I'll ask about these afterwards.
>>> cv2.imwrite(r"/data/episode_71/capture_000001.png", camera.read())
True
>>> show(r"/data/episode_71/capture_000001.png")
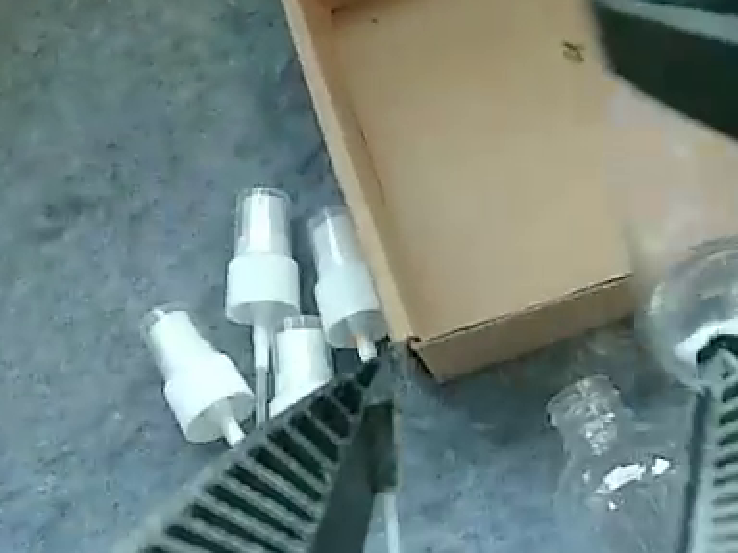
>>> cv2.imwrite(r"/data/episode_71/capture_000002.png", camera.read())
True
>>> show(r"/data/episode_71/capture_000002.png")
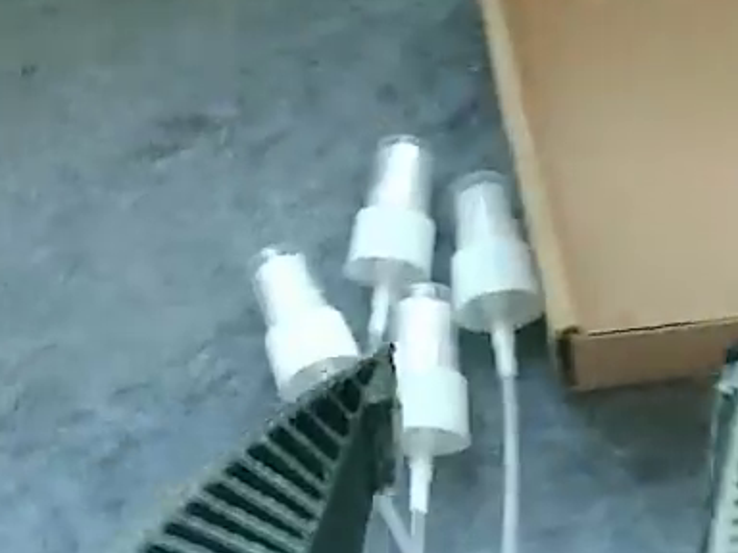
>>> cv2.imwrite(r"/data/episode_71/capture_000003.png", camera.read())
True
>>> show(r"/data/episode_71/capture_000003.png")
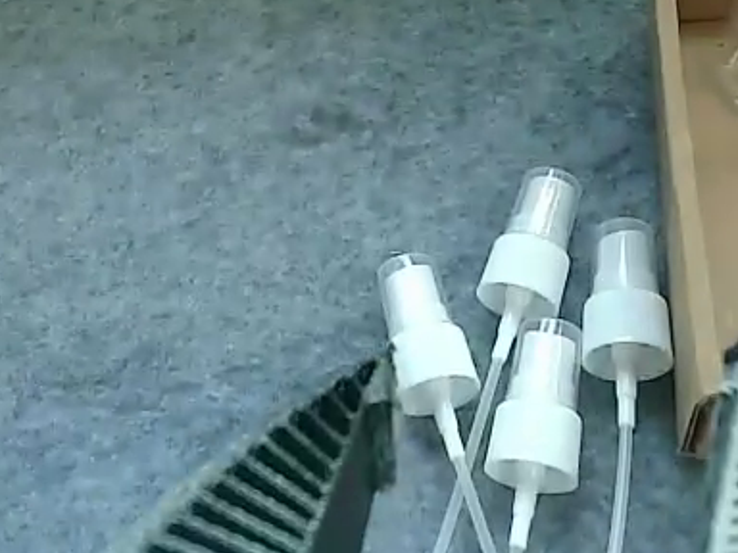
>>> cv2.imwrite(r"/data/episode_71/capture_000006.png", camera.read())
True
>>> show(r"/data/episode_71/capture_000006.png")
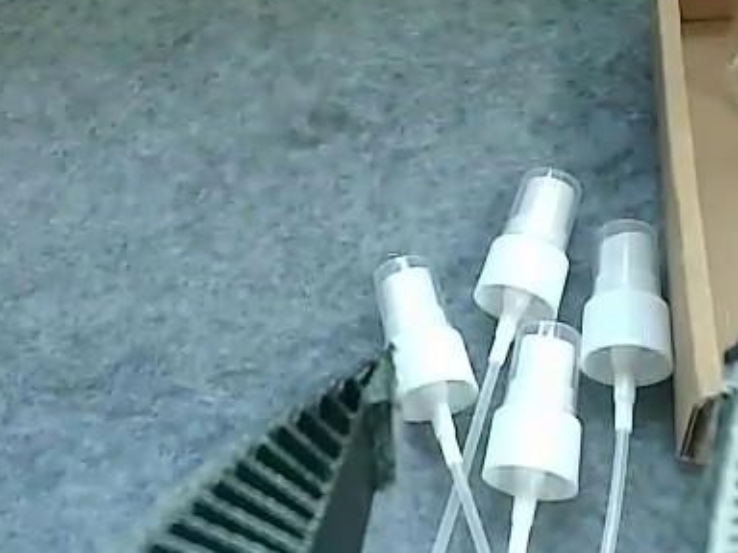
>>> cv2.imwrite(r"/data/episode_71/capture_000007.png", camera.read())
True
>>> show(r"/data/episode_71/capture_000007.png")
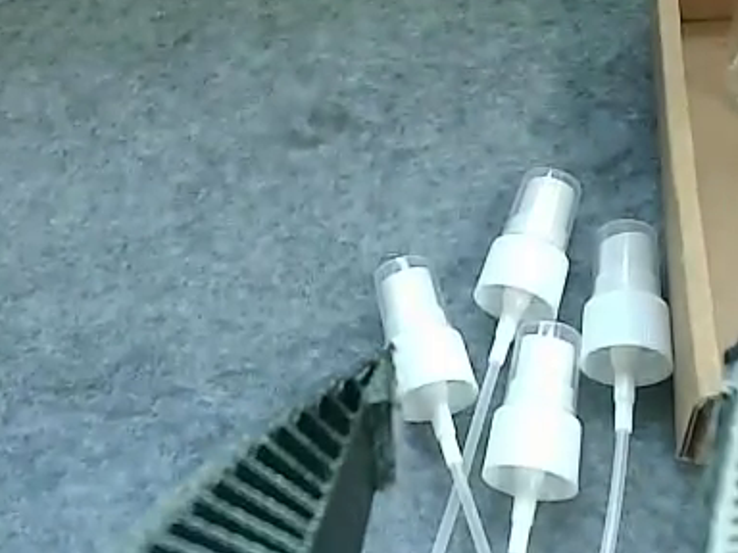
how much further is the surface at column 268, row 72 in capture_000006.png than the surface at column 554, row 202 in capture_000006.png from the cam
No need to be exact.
Something like 7 cm.
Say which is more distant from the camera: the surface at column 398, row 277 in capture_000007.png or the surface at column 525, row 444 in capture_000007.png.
It's the surface at column 398, row 277 in capture_000007.png.
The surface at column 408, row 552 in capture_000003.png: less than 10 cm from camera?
No.
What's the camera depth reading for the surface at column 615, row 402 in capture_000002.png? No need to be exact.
It's 22 cm away.
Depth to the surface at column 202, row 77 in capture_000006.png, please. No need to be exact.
I'd estimate 31 cm.
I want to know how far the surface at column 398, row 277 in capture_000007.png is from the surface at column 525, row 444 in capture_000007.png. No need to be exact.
About 6 cm.
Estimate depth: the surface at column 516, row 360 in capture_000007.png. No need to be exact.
Maybe 22 cm.
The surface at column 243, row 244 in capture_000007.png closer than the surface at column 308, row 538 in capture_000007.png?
No.
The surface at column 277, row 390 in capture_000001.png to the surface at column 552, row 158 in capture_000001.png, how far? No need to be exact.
It comes to 11 cm.
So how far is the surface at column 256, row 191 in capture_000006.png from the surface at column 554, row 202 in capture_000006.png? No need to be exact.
10 cm
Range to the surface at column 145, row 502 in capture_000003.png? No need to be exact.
About 24 cm from the camera.
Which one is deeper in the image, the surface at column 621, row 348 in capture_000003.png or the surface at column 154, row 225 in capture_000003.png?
The surface at column 154, row 225 in capture_000003.png, by depth.
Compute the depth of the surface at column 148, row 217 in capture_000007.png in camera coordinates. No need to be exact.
I'd estimate 28 cm.
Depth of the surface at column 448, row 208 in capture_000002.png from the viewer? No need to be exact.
Roughly 25 cm.
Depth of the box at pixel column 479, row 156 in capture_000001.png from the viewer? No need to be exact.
The camera is 28 cm from the box at pixel column 479, row 156 in capture_000001.png.
